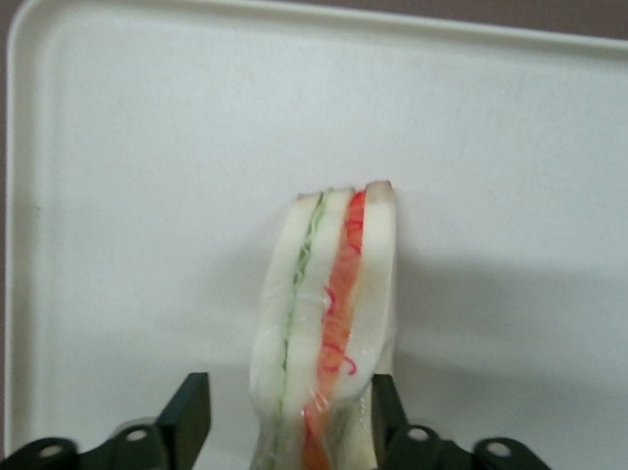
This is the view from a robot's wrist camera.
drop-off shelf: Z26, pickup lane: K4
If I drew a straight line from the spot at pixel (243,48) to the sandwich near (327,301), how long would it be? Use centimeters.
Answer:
12.6 centimetres
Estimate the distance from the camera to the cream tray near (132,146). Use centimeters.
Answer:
21.3 centimetres
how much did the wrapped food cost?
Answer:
i can't tell the price from the photo.
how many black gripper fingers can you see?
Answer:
two
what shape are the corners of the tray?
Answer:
the corner in view is rounded.
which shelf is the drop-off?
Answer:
shelf Z26
